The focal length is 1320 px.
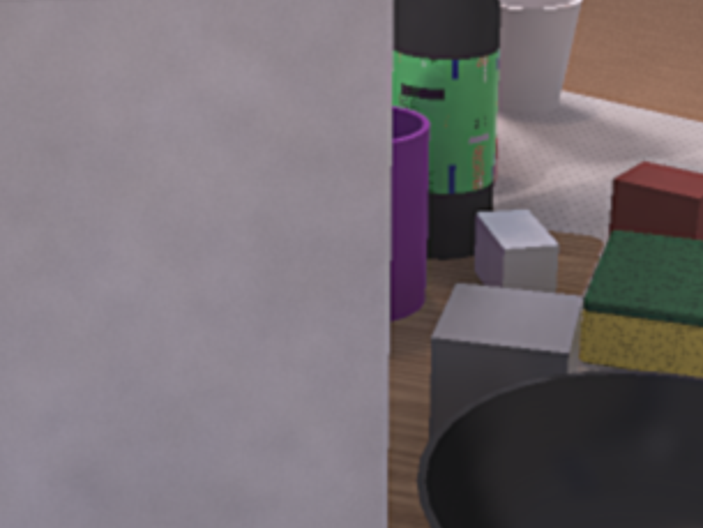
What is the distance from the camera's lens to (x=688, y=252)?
0.666 m

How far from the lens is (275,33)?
35.5 cm

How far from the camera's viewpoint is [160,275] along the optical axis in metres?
0.377

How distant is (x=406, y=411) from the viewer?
585 mm

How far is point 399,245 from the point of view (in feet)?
2.148

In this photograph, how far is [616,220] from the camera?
72.2 centimetres
